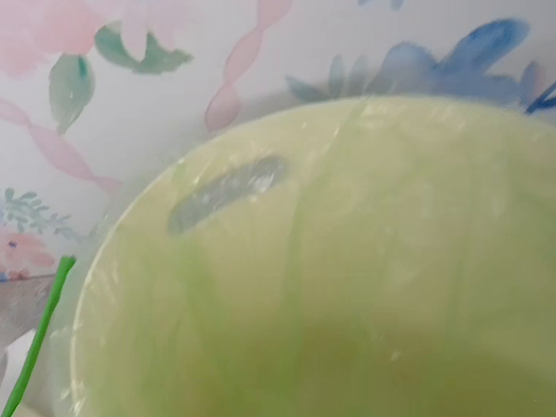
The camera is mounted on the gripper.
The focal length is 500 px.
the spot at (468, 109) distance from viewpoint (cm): 31.7
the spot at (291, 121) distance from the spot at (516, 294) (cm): 15.5
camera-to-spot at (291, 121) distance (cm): 33.3
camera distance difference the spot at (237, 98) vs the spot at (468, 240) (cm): 16.6
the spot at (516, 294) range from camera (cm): 34.7
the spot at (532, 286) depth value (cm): 33.8
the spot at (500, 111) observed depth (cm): 31.4
